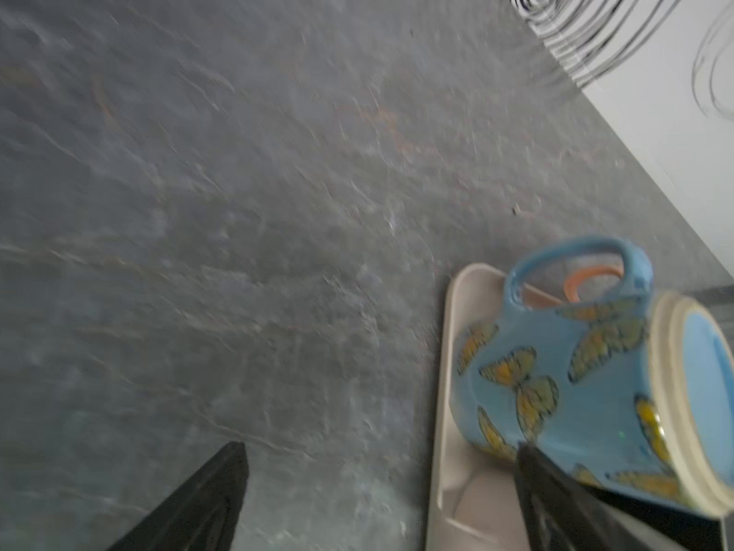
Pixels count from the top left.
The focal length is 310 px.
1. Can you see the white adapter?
nope
2. Distance of the butterfly mug seen at (562, 381) from the lens? Reply in plain English. If it isn't there, say "can't see it".
Looks like 5.3 in.
